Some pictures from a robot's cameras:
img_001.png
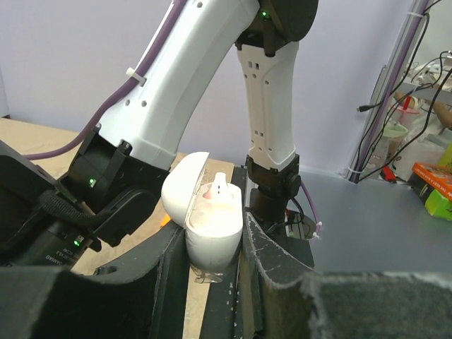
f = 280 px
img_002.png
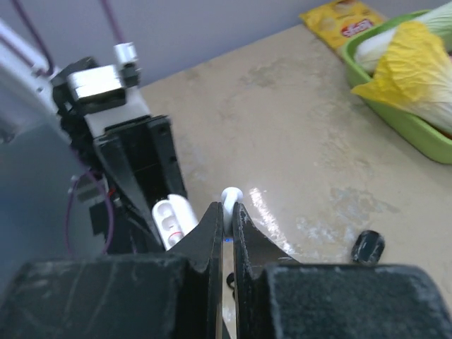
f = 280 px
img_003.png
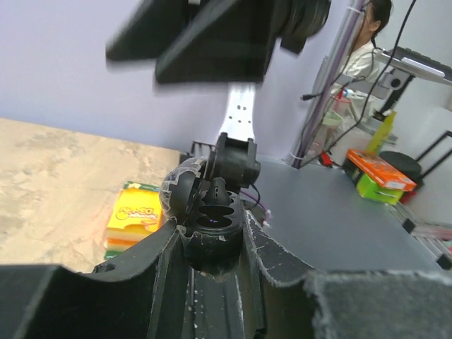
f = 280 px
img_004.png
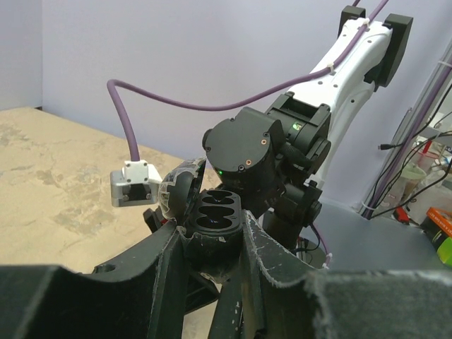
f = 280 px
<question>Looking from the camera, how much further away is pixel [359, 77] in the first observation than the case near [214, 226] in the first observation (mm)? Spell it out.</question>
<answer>Five hundred sixty-seven millimetres.</answer>
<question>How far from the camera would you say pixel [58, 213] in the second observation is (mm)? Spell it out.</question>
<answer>Five hundred fifty-one millimetres.</answer>
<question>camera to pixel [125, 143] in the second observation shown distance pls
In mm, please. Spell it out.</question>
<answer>Two hundred seventy-six millimetres.</answer>
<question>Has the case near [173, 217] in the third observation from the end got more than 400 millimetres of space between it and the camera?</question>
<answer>No.</answer>
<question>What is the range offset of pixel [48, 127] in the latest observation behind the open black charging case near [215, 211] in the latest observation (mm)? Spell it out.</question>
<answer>Five hundred ninety-three millimetres.</answer>
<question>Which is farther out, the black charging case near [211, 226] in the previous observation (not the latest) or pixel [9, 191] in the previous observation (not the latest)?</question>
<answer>Pixel [9, 191] in the previous observation (not the latest).</answer>
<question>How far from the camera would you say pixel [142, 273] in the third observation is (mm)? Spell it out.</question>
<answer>Sixty-six millimetres.</answer>
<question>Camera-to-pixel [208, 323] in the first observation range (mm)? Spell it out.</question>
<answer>Three hundred forty-three millimetres.</answer>
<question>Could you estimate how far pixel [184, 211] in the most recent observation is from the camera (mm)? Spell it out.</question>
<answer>One hundred twelve millimetres.</answer>
